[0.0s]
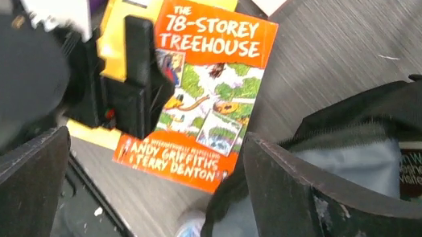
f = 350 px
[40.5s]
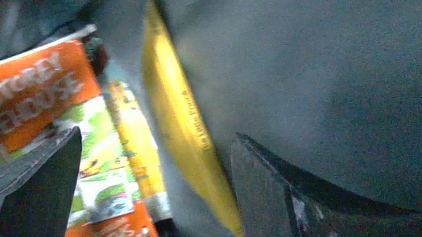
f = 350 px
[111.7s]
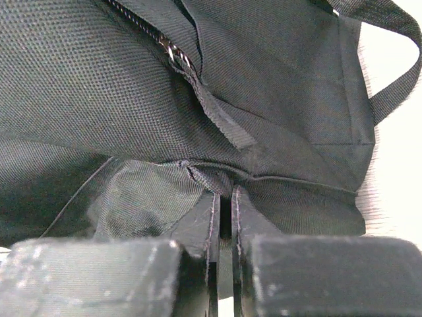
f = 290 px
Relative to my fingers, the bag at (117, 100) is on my left.
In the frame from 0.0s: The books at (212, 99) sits 0.242 meters from the gripper's fingertips.
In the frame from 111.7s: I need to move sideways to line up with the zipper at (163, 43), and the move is 0.024 meters to the left.
